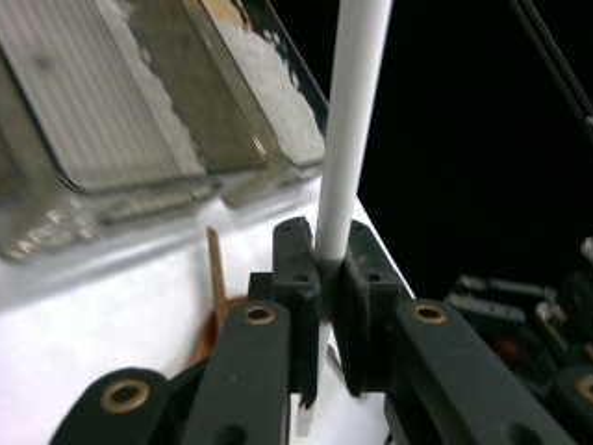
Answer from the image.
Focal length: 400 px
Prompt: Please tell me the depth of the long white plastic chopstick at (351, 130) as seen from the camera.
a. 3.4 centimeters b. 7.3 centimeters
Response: b

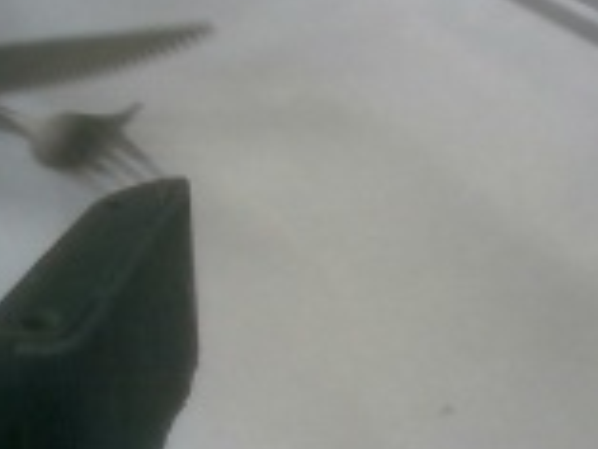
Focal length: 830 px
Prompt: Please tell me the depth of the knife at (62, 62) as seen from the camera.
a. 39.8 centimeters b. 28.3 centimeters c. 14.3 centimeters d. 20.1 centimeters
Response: b

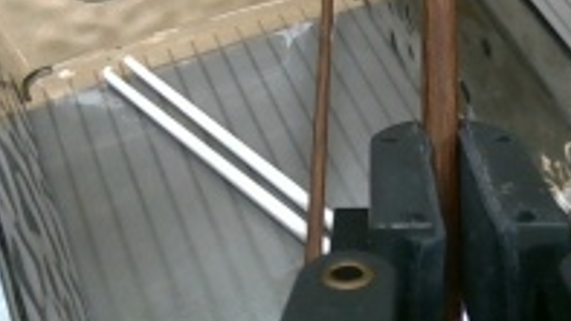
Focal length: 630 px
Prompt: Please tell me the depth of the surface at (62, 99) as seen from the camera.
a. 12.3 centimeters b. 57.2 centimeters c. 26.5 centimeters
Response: c

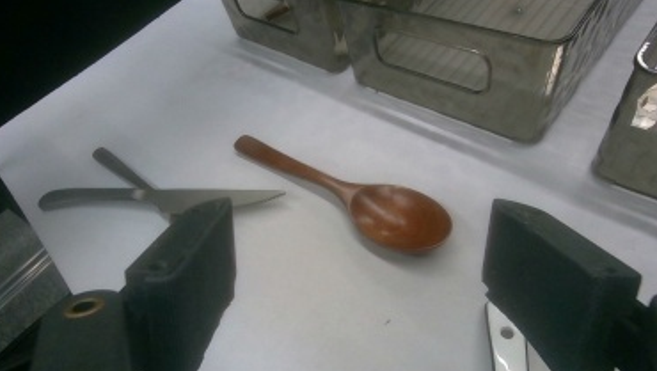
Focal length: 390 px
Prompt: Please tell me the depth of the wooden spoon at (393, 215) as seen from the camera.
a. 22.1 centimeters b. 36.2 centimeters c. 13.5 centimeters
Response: a

